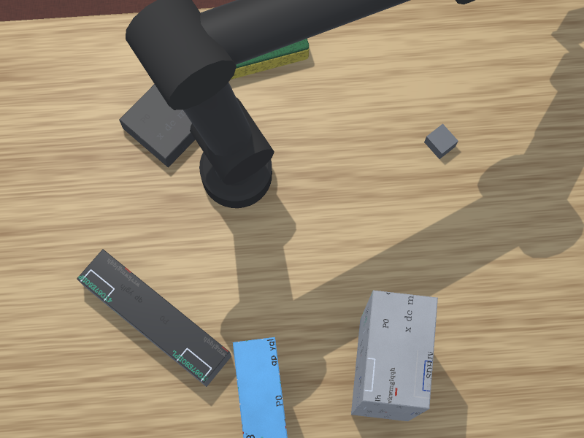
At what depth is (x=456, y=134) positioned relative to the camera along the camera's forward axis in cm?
109.2

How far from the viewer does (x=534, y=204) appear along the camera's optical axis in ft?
3.515

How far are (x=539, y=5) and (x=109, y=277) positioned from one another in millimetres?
578

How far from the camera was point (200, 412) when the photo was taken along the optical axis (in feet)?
3.307

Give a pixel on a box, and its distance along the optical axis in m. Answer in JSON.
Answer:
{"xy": [155, 317], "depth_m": 0.996}

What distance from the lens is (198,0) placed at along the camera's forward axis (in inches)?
75.94

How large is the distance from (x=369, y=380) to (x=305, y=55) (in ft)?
1.335

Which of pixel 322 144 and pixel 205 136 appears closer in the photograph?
pixel 205 136

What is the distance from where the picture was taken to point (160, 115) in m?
1.064

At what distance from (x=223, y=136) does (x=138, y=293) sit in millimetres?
216

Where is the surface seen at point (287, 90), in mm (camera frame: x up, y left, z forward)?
(145, 5, 1105)

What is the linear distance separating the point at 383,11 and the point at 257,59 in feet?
0.544

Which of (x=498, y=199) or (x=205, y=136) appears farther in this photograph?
(x=498, y=199)

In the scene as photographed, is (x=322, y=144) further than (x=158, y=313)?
Yes

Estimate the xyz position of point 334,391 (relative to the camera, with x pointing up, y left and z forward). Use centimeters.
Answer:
(-17.8, -4.4, 101.5)

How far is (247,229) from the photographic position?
1061mm

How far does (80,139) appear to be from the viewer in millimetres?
1087

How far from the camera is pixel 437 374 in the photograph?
1020mm
